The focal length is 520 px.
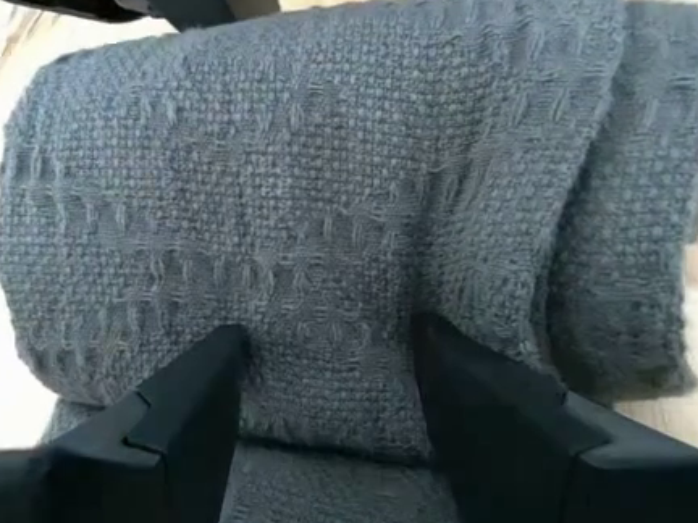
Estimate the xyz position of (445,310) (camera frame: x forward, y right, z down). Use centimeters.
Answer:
(10.7, 1.9, 1.0)

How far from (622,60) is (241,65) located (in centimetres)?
7.5

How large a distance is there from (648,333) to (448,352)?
38 millimetres

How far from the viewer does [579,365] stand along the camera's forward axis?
4.23 inches

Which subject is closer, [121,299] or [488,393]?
[488,393]

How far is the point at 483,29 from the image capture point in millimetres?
104

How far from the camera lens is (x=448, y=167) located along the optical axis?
4.19 inches

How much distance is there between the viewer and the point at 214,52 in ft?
0.359

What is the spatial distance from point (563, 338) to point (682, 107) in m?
0.047

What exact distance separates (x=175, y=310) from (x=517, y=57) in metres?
0.088

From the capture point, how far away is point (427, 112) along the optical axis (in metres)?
0.105

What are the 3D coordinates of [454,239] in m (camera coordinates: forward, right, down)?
(0.106, 0.020, -0.004)

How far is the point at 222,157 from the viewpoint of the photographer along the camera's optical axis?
107 millimetres

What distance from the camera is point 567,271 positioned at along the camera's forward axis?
10.5 centimetres

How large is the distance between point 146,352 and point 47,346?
0.025m

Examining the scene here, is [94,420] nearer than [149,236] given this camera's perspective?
Yes

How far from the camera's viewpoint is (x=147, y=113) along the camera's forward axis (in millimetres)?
107

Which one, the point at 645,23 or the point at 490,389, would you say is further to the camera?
the point at 645,23

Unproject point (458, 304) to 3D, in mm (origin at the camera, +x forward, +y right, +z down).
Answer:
(106, 21, 8)

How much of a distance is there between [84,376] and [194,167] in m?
0.058

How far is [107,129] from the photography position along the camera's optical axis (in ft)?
0.355
